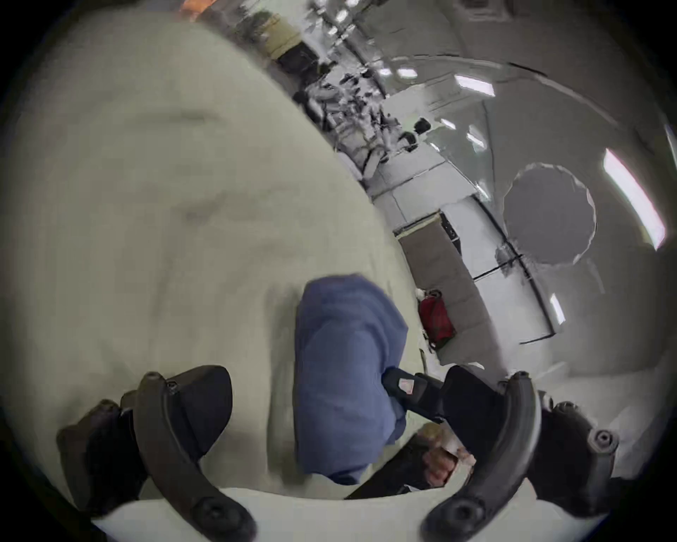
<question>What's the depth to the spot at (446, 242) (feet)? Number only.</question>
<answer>4.0</answer>
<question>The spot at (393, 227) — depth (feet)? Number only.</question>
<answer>9.7</answer>
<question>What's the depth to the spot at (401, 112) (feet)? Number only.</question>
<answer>14.0</answer>
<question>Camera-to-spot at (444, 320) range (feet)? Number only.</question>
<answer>3.0</answer>
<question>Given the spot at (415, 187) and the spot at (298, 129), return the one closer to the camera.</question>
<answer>spot at (298, 129)</answer>
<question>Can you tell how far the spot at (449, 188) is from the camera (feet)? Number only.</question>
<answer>8.7</answer>
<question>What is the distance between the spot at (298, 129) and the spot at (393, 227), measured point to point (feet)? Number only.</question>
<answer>8.7</answer>
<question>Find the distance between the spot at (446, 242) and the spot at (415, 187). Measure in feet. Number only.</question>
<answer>7.5</answer>
